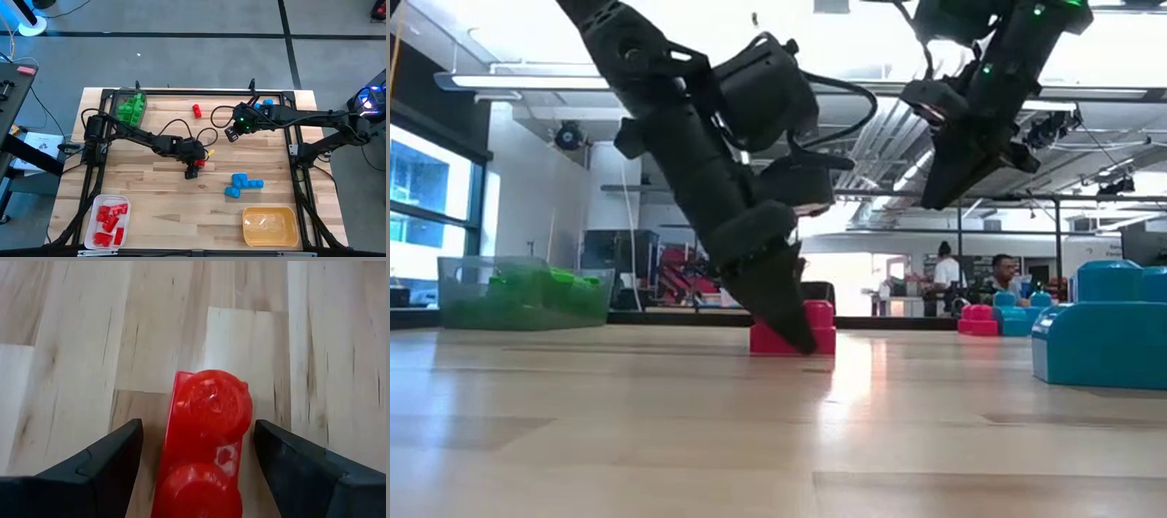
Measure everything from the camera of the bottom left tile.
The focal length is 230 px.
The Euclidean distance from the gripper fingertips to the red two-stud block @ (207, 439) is 3.0 centimetres.
